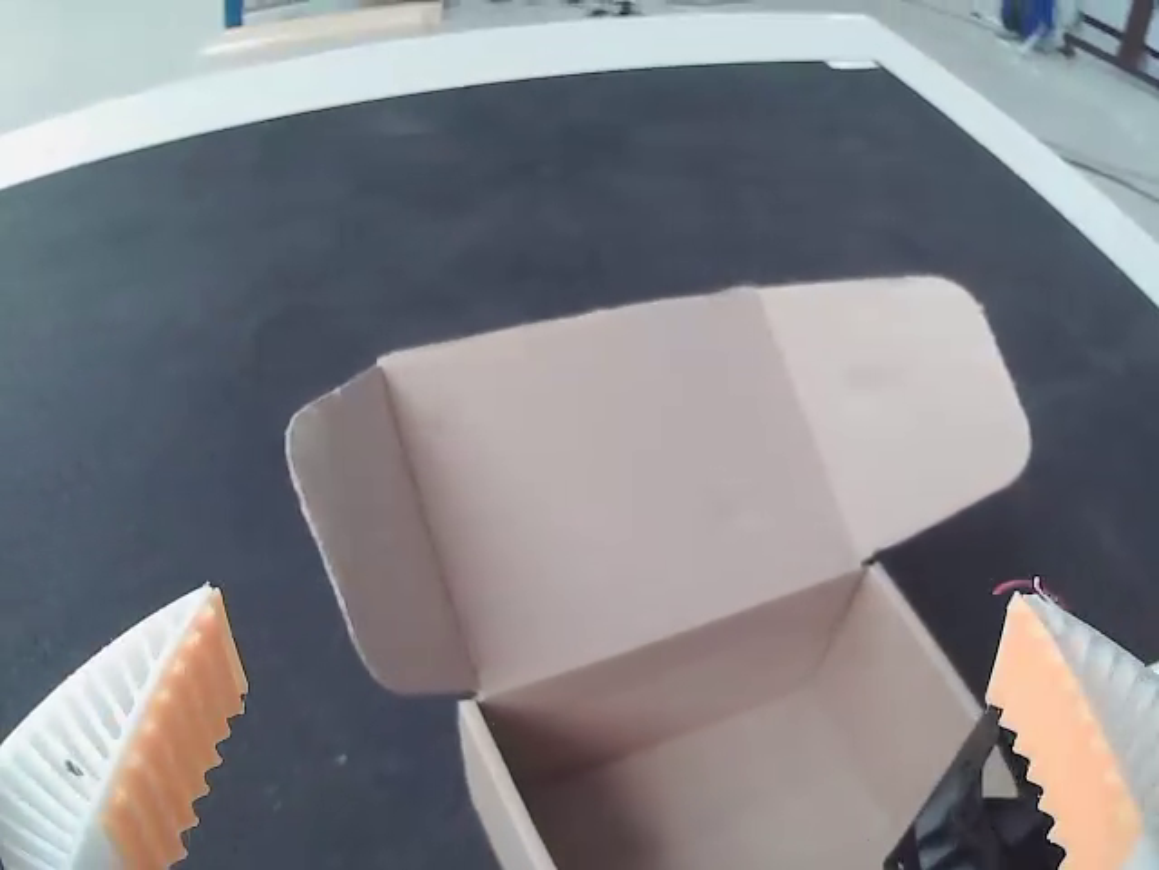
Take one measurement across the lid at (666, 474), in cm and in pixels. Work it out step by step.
True size ≈ 12.5 cm
Edge pixels: (615, 310), (712, 619)
Size in pixels = sqrt((712 - 615)^2 + (619 - 310)^2) = 324 px
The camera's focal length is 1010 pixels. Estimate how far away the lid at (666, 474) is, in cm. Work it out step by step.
Depth = focal length * true size / size in pixels = 1010 * 12.5 / 324 = 39.0 cm
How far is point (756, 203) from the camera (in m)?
0.741
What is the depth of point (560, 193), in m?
0.723
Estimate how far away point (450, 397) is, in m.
0.356
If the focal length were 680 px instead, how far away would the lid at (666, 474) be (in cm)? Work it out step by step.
Depth = focal length * true size / size in pixels = 680 * 12.5 / 324 = 26.2 cm
